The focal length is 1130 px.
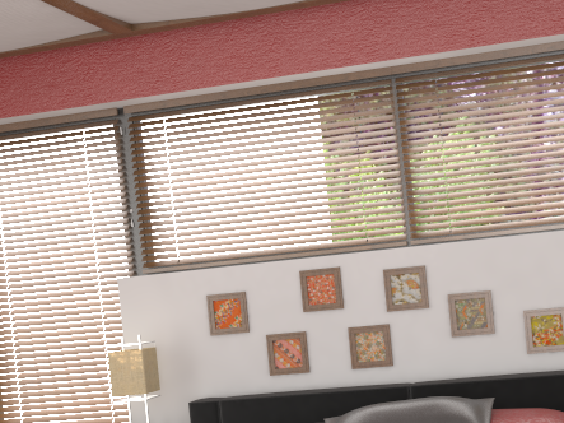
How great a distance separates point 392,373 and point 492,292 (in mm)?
607

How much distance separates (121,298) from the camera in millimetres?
5696

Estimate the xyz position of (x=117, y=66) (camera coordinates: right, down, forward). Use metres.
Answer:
(-0.83, -0.73, 5.86)

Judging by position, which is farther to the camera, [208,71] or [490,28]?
[208,71]

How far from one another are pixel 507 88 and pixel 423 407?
1.73 metres

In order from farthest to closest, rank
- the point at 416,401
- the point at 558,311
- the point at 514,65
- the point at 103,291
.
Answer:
the point at 103,291 > the point at 514,65 > the point at 558,311 > the point at 416,401

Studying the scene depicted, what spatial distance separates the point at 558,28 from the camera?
526cm

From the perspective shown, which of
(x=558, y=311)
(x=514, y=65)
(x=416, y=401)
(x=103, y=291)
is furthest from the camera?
(x=103, y=291)

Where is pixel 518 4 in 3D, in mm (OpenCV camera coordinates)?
(1100, -956, 5316)

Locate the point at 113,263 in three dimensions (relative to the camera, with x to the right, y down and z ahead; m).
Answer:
(-0.89, 0.28, 6.01)

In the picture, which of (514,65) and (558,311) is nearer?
(558,311)

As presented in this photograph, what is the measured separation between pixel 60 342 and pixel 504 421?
260 cm

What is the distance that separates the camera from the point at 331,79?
18.7 feet

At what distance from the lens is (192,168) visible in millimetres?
5978

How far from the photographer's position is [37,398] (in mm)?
6123

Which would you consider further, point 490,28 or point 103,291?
point 103,291

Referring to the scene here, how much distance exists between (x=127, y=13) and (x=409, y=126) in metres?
1.47

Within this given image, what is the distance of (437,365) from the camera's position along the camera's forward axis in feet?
17.2

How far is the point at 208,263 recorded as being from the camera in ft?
19.2

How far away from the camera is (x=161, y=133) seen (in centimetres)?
599

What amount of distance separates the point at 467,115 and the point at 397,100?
1.18 feet

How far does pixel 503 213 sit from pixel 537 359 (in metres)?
0.76

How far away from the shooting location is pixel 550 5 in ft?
17.3
